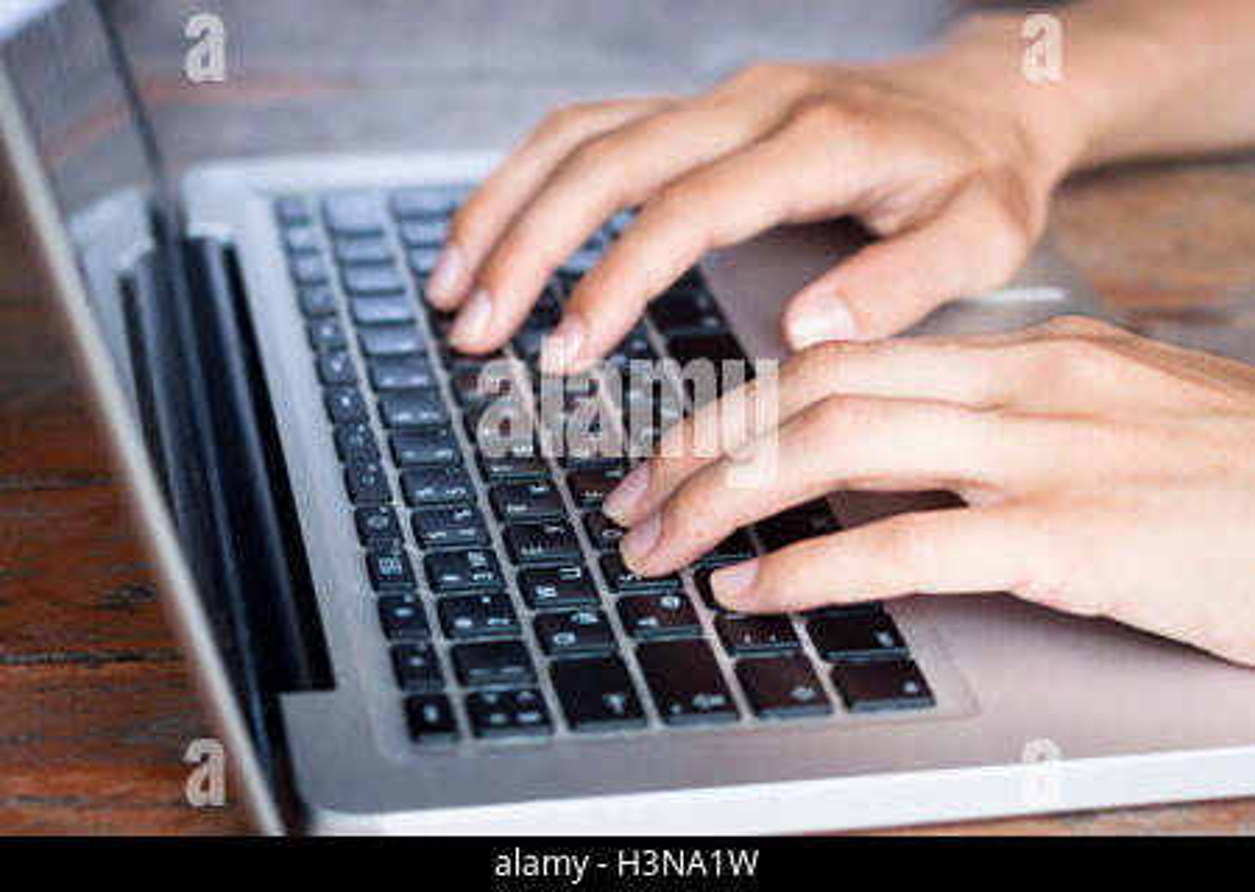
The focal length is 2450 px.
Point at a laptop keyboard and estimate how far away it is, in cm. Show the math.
Pixel: (536, 517)
Opposite edges: (274, 204), (754, 717)
Apparent size = sqrt((754 - 274)^2 + (717 - 204)^2) = 703 px
Real size: about 20.5 cm
Distance from the camera = focal length * real size / apparent size = 2450 * 20.5 / 703 = 71.4 cm
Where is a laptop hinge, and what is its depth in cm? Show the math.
Pixel: (227, 472)
Opposite edges: (165, 249), (271, 773)
Apparent size = sqrt((271 - 165)^2 + (773 - 249)^2) = 535 px
Real size: about 16.1 cm
Distance from the camera = focal length * real size / apparent size = 2450 * 16.1 / 535 = 73.7 cm
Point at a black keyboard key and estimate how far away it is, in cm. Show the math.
Pixel: (882, 687)
Opposite edges: (832, 678), (930, 689)
Apparent size = sqrt((930 - 832)^2 + (689 - 678)^2) = 99 px
Real size: about 2.7 cm
Distance from the camera = focal length * real size / apparent size = 2450 * 2.7 / 99 = 66.8 cm
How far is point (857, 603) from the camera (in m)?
0.693
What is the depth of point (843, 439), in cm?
69.3
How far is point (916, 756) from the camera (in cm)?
64.3
